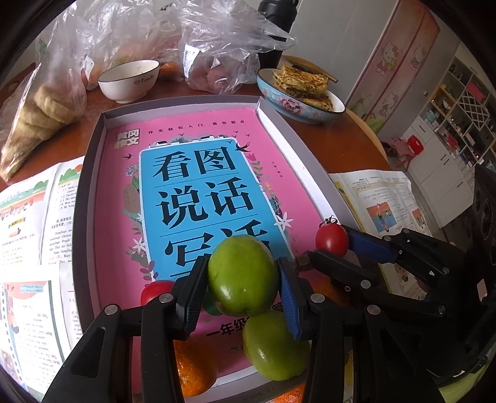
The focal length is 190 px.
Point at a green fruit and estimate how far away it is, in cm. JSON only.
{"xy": [243, 274], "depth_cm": 9.7}
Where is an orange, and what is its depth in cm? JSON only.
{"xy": [197, 365], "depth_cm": 7.4}
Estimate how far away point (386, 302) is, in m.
0.078
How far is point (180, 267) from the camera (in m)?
0.134
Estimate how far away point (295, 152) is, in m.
0.212
